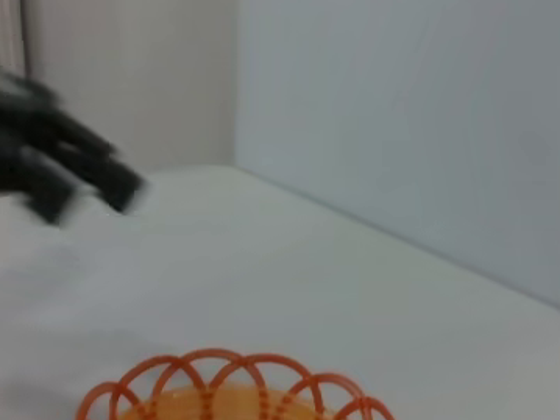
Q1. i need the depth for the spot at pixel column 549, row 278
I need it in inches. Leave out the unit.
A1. 24.6

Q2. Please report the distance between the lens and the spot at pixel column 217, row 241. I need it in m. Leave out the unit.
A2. 0.726

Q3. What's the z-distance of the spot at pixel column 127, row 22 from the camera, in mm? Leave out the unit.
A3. 1421

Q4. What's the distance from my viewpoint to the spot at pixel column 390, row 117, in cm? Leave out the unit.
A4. 72.2

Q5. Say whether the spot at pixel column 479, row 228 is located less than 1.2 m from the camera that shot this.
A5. yep

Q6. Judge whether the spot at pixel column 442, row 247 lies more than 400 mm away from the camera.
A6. yep

